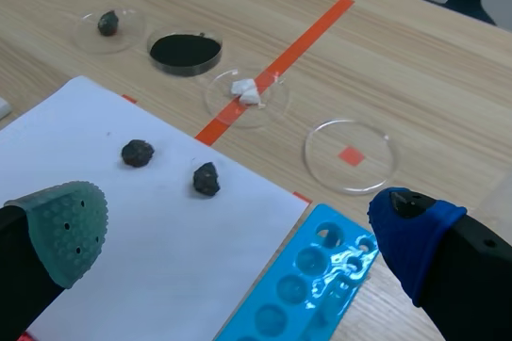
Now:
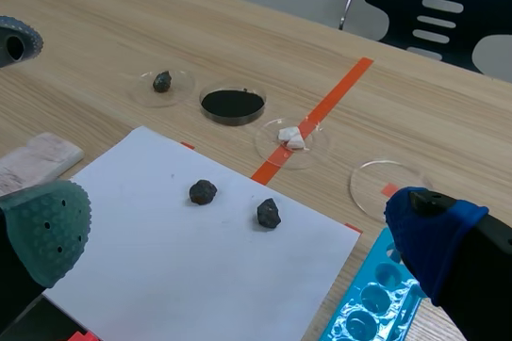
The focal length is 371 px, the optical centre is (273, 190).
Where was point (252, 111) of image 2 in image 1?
[205, 60]
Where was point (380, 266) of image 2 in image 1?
[305, 249]
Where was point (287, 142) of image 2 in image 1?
[239, 97]
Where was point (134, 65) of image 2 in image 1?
[80, 3]
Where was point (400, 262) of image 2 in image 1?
[330, 245]
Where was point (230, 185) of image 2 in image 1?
[171, 145]
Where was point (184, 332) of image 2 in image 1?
[101, 308]
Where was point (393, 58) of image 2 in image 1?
out of view
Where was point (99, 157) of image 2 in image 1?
[29, 111]
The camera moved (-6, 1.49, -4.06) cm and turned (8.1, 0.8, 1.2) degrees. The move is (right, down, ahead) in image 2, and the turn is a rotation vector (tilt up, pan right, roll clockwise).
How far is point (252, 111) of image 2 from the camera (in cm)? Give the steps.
Same point in image 1: (205, 60)
Lens distortion: small
Corrected for the turn = (205, 60) rotated by (-8.1, -0.8, -1.2) degrees = (200, 118)
Parallax in x = 200 − 252 = -52 px
Pixels from centre = 200 − 273 = -73 px
Depth = (focal length × move right − pixels from centre × move ahead) / parallax = (371 × (-6) − (-73) × (-4.06)) / (-52) = (-2226 − 296.38) / (-52) = -2522.38 / (-52) = 48.5 cm
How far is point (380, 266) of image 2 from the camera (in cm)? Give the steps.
Same point in image 1: (305, 249)
Lens distortion: small
Corrected for the turn = (305, 249) rotated by (-8.1, -0.8, -1.2) degrees = (303, 304)
Parallax in x = 303 − 380 = -77 px
Pixels from centre = 303 − 273 = 30 px
Depth = (focal length × move right − pixels from centre × move ahead) / parallax = (371 × (-6) − 30 × (-4.06)) / (-77) = (-2226 − (-121.8)) / (-77) = -2104.2 / (-77) = 27.3 cm
